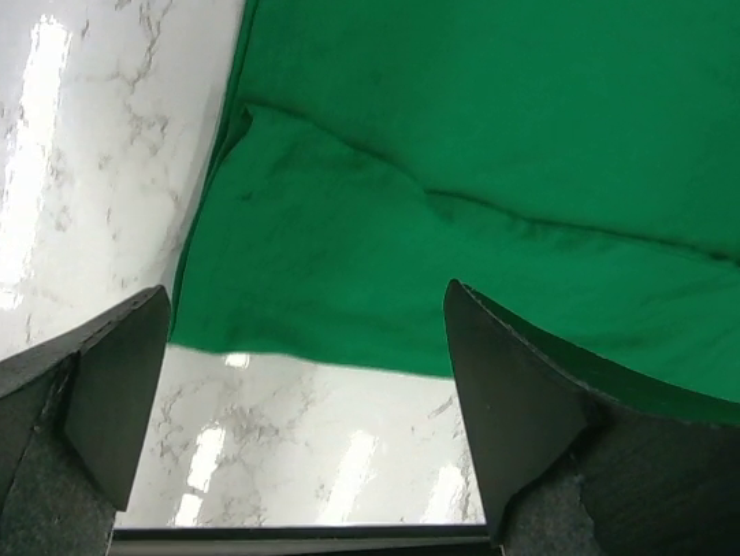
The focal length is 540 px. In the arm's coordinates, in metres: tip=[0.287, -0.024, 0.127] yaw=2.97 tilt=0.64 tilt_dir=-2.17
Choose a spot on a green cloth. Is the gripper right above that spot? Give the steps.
Green cloth: pixel (483, 93)
Where the gripper would land: (237, 201)
Error right in the image ≈ 0.130 m
Error up in the image ≈ 0.046 m
Image right, in the arm's axes = (cos(yaw), sin(yaw)) = (cos(2.97), sin(2.97)) = (-0.985, 0.171)
Image up, in the arm's axes = (-sin(yaw), cos(yaw)) = (-0.171, -0.985)
Move = error right · image right + error up · image up = 0.130 · (-0.985, 0.171) + 0.046 · (-0.171, -0.985) = (-0.136, -0.023) m
Target = tip + move = (0.287, -0.024) + (-0.136, -0.023) = (0.151, -0.047) m
Distance to move = √((-0.136)² + (-0.023)²) = 0.138 m
Lined up (within 0.02 m)? 0.138 ≥ 0.02, so no
